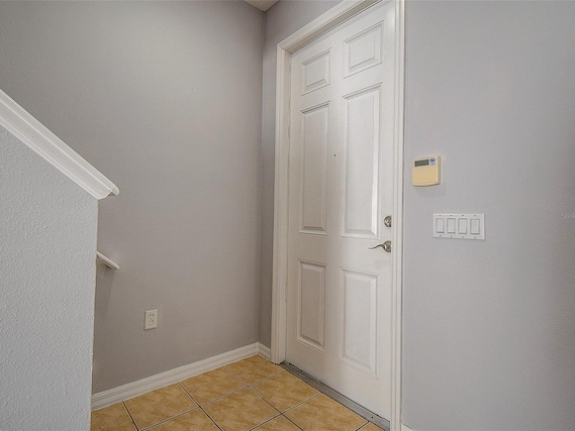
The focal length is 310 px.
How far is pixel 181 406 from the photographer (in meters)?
1.66

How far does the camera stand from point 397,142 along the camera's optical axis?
1.50 meters

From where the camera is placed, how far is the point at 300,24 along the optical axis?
2.03 m

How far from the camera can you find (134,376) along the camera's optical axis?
1.74m

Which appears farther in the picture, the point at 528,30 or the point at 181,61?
the point at 181,61

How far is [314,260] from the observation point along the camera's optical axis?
199cm

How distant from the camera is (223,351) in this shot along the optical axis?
2132mm

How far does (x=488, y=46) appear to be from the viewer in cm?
124

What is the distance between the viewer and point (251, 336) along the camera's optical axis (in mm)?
2277

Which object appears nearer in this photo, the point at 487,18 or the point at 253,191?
the point at 487,18

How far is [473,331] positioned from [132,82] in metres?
2.10

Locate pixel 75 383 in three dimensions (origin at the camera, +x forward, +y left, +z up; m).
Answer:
(0.72, 0.52, -0.41)

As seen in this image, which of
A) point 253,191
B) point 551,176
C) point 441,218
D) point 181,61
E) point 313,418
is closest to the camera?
point 551,176

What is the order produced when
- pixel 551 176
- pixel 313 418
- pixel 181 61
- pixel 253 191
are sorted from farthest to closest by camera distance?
pixel 253 191, pixel 181 61, pixel 313 418, pixel 551 176

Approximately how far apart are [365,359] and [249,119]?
5.72ft

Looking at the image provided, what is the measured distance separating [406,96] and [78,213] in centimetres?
142

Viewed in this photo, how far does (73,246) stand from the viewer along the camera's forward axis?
2.36ft

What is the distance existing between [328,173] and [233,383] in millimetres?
1438

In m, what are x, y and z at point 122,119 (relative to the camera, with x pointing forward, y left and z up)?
(1.68, 0.93, 0.54)

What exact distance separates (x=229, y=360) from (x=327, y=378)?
700 mm

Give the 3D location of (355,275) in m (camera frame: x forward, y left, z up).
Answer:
(1.78, -0.39, -0.34)

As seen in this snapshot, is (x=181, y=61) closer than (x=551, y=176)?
No

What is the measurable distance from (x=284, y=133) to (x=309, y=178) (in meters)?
0.38
